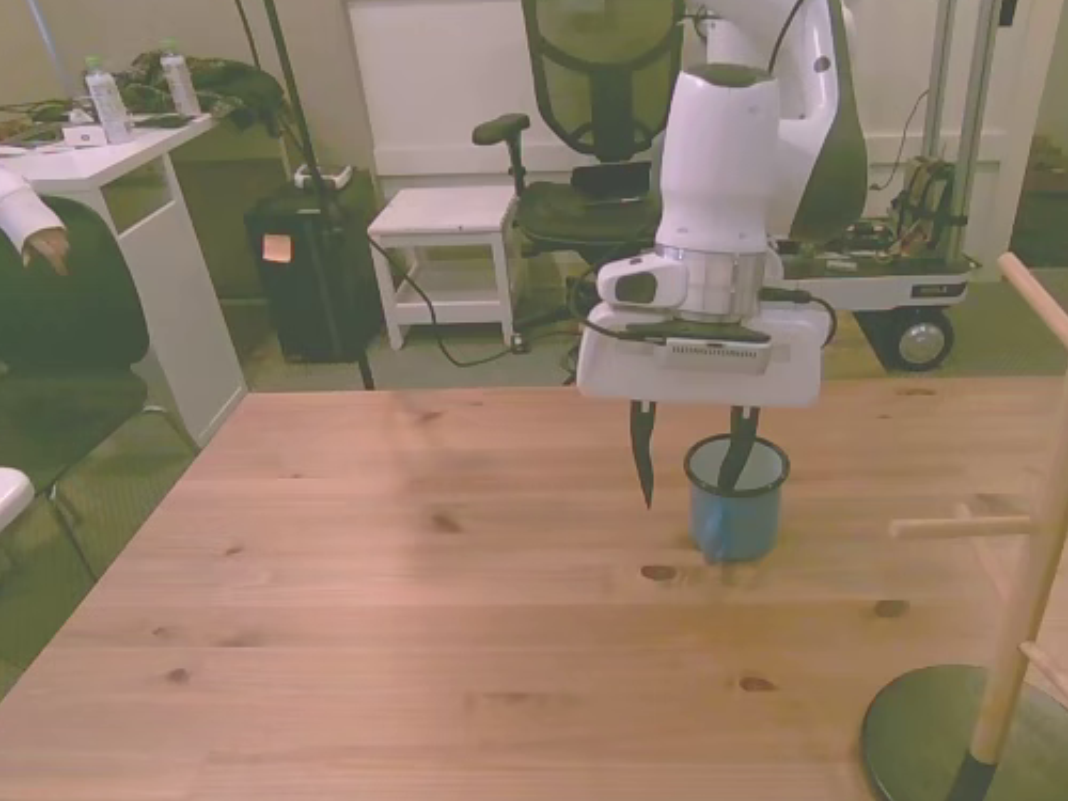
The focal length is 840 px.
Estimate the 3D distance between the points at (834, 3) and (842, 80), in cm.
7.5
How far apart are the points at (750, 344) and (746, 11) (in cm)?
32.3
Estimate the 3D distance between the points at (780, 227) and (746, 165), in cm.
11.5
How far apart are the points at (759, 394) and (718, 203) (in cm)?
15.9
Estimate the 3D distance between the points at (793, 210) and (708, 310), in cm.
13.0
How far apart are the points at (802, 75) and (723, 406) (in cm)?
30.9
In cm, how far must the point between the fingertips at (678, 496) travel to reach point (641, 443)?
6.4
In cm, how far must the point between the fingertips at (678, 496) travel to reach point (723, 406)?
9.3
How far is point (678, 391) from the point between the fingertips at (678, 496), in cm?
10.2
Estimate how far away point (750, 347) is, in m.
0.674
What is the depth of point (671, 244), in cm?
64.4
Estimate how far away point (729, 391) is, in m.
0.684
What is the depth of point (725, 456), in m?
0.711
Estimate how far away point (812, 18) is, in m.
0.720
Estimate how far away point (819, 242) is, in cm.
71.4
